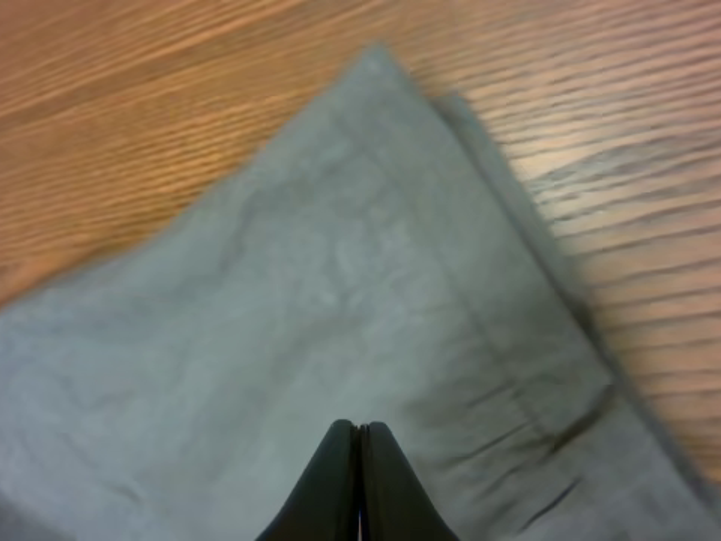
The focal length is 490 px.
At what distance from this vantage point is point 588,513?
18.8cm

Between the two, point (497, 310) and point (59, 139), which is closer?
point (497, 310)

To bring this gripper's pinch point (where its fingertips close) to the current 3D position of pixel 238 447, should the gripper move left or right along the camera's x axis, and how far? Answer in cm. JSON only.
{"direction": "left", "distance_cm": 6.0}

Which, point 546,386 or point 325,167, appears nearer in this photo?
point 546,386

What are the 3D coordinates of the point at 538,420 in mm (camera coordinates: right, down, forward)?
(71, 59, 194)

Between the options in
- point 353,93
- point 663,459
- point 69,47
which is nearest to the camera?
point 663,459

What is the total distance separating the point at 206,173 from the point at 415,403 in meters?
0.151

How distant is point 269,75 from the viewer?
9.18 inches

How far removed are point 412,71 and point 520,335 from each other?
0.395ft

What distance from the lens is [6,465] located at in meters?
0.295

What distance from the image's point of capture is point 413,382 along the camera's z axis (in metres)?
0.210

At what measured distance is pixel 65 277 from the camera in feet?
0.914

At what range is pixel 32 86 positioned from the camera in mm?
287

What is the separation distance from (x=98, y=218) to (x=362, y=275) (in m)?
0.160

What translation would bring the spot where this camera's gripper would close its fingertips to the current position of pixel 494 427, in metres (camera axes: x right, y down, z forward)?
(0.056, 0.030, 0.105)

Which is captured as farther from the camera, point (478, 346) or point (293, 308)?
point (293, 308)

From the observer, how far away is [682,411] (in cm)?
17.7

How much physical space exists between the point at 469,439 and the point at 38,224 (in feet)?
0.884

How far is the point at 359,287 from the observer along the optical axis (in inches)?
8.53

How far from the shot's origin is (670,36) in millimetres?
177

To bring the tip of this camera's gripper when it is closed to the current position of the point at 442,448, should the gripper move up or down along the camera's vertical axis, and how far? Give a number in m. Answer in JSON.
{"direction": "down", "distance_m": 0.041}

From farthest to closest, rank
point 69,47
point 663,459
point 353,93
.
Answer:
point 69,47
point 353,93
point 663,459

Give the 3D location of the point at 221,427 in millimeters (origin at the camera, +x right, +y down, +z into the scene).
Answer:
(-69, 79, 243)

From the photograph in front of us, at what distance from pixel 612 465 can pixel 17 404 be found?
320 mm

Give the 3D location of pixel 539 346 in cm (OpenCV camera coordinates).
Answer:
(7.1, 3.0, 19.3)

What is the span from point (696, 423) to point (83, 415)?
11.65 inches

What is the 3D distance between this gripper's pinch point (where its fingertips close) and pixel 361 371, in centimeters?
12.4
